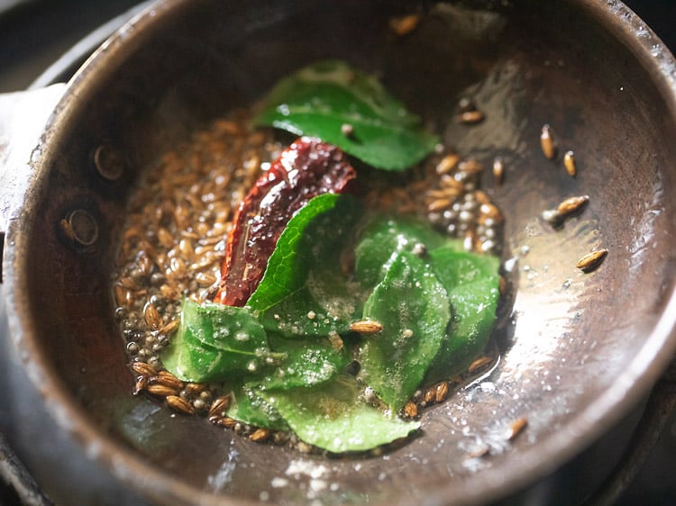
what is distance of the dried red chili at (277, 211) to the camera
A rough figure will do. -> 17 centimeters.
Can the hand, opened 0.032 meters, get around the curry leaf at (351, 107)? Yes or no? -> Yes.
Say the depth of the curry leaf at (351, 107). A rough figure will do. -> 19 centimeters.
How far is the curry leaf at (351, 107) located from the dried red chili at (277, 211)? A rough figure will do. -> 3 centimeters.
